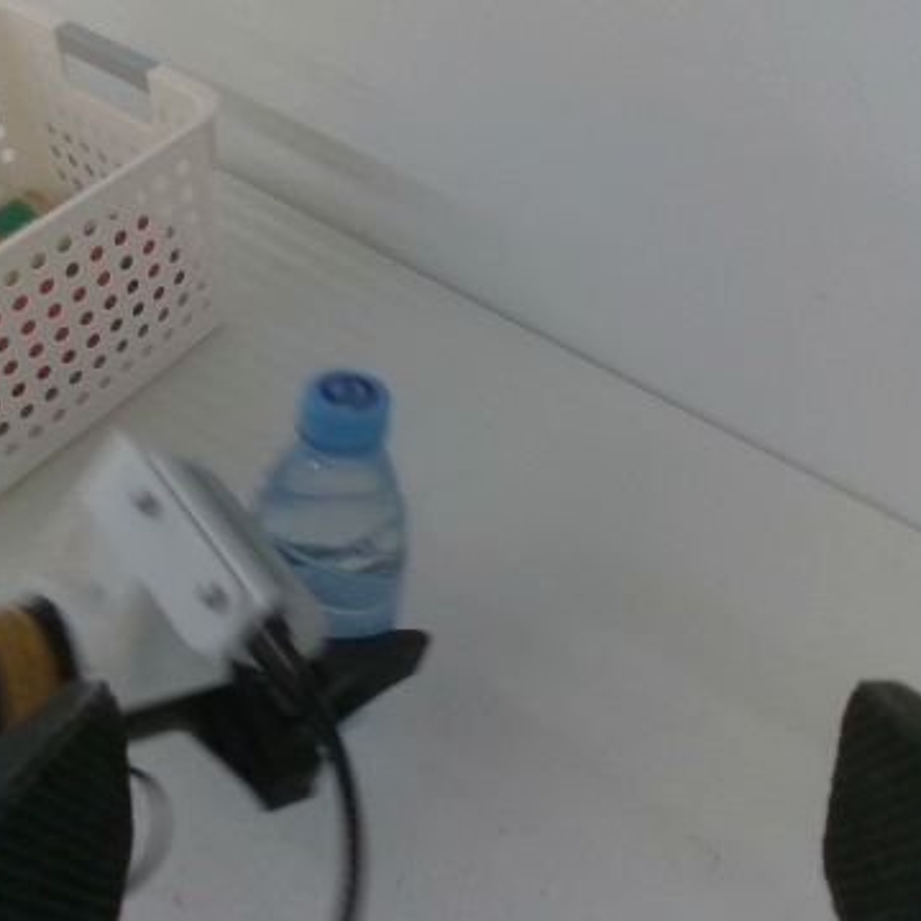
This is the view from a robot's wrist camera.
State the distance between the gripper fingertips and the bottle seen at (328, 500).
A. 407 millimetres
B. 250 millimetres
B.
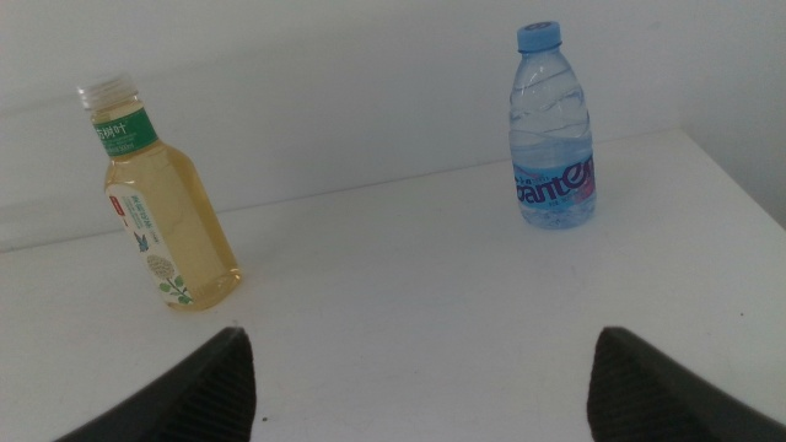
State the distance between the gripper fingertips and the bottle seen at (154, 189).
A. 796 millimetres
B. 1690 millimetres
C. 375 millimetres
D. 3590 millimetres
C.
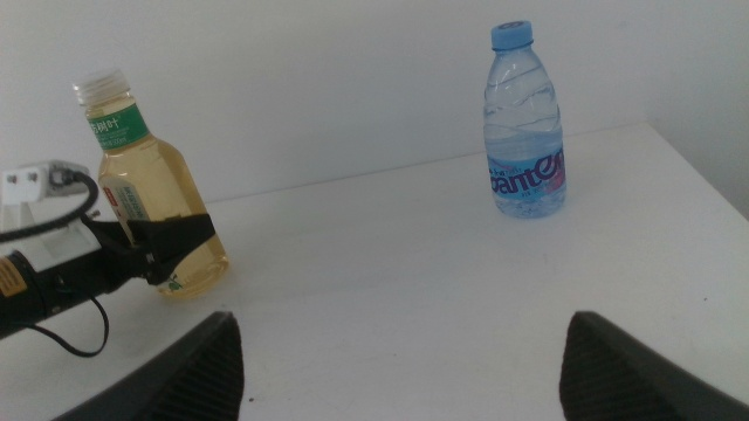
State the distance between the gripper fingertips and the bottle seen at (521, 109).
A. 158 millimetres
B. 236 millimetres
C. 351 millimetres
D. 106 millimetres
C.
